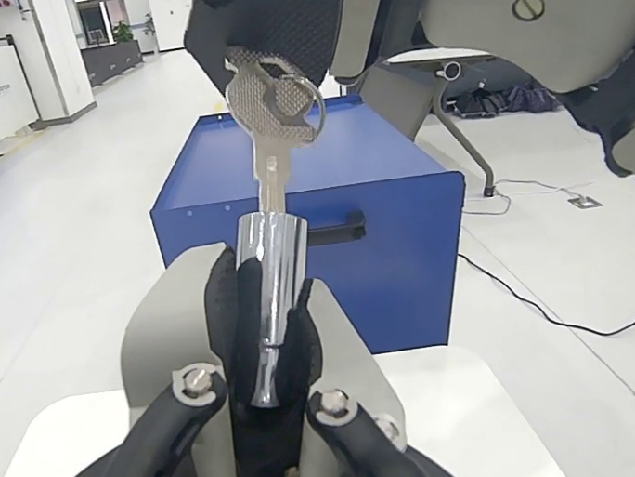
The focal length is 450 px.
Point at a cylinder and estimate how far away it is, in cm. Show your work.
Pixel: (275, 239)
Endpoints: (260, 406), (274, 213)
Size in pixels = sqrt((274 - 260)**2 + (406 - 213)**2) = 194 px
True size ~ 5.1 cm
Depth = focal length * true size / size in pixels = 450 * 5.1 / 194 = 11.8 cm
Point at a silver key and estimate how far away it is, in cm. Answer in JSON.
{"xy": [270, 109], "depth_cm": 12.5}
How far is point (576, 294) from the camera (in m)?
1.667
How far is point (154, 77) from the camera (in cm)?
695.5
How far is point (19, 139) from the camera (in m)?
5.635
